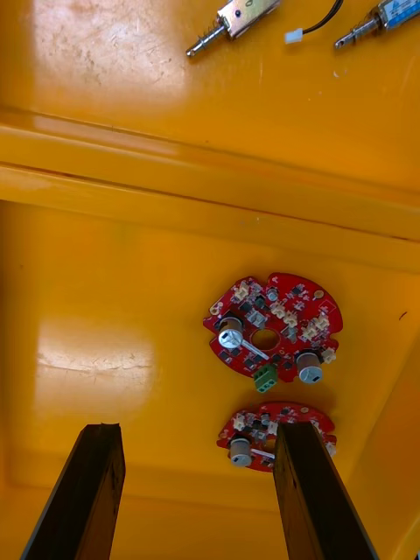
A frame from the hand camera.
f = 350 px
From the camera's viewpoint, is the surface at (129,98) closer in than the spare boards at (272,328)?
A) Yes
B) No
A
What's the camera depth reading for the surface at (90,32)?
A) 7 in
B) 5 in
A
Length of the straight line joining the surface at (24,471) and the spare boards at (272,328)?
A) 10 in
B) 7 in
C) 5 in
A
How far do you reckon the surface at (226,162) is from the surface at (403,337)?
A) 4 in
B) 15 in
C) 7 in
C
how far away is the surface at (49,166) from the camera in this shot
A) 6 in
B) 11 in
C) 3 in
A
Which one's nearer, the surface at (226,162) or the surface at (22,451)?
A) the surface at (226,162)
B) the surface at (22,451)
A
